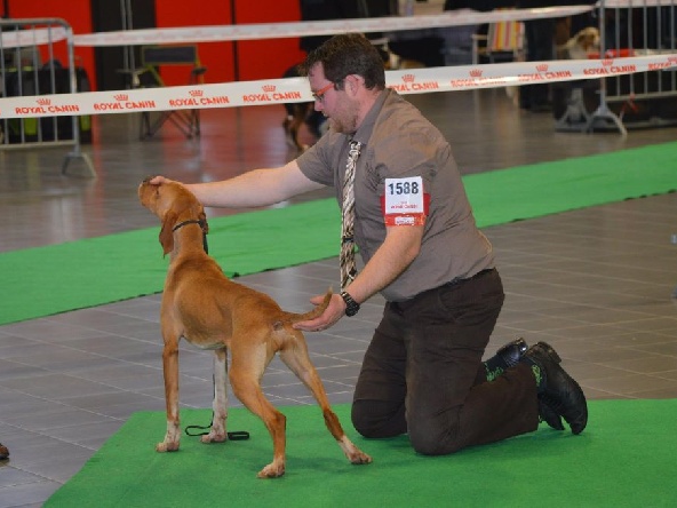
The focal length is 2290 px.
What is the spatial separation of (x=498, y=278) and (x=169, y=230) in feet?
3.98

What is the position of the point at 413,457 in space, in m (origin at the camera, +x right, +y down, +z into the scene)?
(0.26, 0.72, 8.06)

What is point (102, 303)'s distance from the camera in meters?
13.0

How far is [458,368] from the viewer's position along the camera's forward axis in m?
8.10

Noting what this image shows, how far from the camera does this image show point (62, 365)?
10714 millimetres

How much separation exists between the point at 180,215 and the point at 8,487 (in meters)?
1.19

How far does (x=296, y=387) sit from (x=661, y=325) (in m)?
2.28

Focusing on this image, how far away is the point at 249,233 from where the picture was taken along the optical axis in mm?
16506

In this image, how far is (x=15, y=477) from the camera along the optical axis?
26.3ft

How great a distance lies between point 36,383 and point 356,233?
8.14ft

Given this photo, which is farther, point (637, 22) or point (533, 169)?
point (637, 22)

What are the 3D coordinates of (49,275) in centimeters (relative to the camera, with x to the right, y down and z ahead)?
(-181, 13, 1430)

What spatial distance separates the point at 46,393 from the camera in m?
9.92

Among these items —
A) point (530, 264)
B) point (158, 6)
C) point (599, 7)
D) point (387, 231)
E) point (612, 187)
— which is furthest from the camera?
point (158, 6)

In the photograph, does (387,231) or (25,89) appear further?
(25,89)

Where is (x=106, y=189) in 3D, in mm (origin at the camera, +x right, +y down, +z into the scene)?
(-2134, -595, 21079)

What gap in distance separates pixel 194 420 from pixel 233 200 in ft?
2.90

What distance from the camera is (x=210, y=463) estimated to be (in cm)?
804

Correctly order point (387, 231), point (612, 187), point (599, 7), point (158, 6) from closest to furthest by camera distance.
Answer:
1. point (387, 231)
2. point (612, 187)
3. point (599, 7)
4. point (158, 6)

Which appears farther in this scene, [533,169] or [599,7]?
[599,7]

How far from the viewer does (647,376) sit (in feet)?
31.9

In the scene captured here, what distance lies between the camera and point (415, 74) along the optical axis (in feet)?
49.3

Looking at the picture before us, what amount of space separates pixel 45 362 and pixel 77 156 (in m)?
12.5
